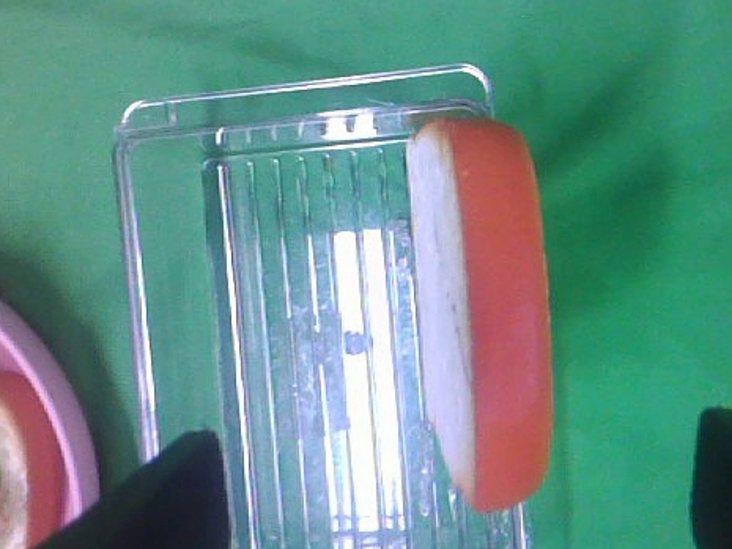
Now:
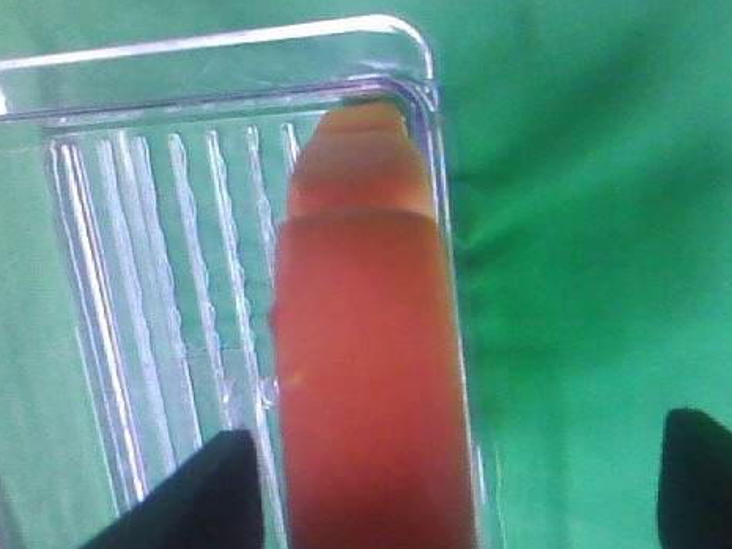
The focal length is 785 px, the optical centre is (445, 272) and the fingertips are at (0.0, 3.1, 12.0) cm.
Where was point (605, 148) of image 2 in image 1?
[589, 163]
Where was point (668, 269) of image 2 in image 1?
[632, 244]
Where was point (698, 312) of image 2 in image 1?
[653, 272]
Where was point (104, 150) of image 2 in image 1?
[248, 169]
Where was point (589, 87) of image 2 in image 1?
[579, 122]
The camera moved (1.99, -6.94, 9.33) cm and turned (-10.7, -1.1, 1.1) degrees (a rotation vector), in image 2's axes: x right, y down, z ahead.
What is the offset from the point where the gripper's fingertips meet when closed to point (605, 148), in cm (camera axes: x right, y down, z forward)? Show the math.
In image 1: (589, 163)
Lens distortion: small
Corrected for the turn = (589, 163) rotated by (10.7, 1.1, -1.1) degrees = (608, 4)
Disparity in y = 4 − 148 = -144 px
Pixels from centre = 4 − 272 = -268 px
Depth = (focal length × move down − pixels from centre × move ahead) ÷ disparity = (785 × (-6.94) − (-268) × 9.33) ÷ (-144) = (-5447.9 − (-2500.44)) ÷ (-144) = -2947.46 ÷ (-144) = 20.5 cm
Right of the camera = (x − centre x) × depth ÷ focal length = (605 − 445) × 20.5 ÷ 785 = 4.2 cm
Down from the camera = (y − centre y) × depth ÷ focal length = (148 − 272) × 20.5 ÷ 785 = -3.2 cm
Offset = (right, down, depth) − fingertips = (4.2, -3.2, 20.5) − (0.0, 3.1, 12.0) = (4.2, -6.3, 8.5) cm
Between the fingers? no
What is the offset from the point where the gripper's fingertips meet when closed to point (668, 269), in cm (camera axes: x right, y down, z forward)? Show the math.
In image 1: (632, 244)
Lens distortion: small
Corrected for the turn = (632, 244) rotated by (10.7, 1.1, -1.1) degrees = (651, 90)
Disparity in y = 90 − 269 = -179 px
Pixels from centre = 90 − 272 = -182 px
Depth = (focal length × move down − pixels from centre × move ahead) ÷ disparity = (785 × (-6.94) − (-182) × 9.33) ÷ (-179) = (-5447.9 − (-1698.06)) ÷ (-179) = -3749.84 ÷ (-179) = 20.9 cm
Right of the camera = (x − centre x) × depth ÷ focal length = (668 − 445) × 20.9 ÷ 785 = 5.9 cm
Down from the camera = (y − centre y) × depth ÷ focal length = (269 − 272) × 20.9 ÷ 785 = -0.1 cm
Offset = (right, down, depth) − fingertips = (5.9, -0.1, 20.9) − (0.0, 3.1, 12.0) = (5.9, -3.2, 8.9) cm
Between the fingers? no
